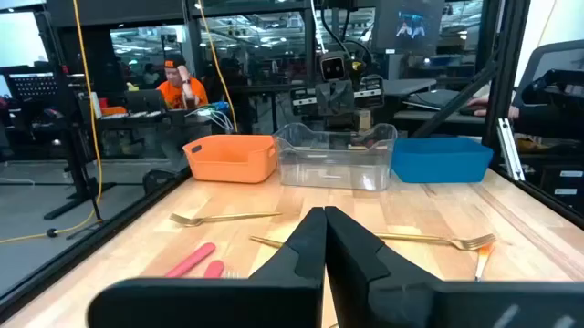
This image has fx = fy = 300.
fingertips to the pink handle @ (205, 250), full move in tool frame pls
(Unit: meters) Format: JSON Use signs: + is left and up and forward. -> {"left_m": 0.136, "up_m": -0.196, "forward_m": 0.253}
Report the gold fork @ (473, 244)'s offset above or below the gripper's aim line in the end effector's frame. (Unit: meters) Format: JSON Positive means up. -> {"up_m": -0.181}
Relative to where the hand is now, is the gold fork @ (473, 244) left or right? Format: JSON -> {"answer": "right"}
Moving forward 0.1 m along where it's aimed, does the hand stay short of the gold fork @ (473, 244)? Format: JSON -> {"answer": true}
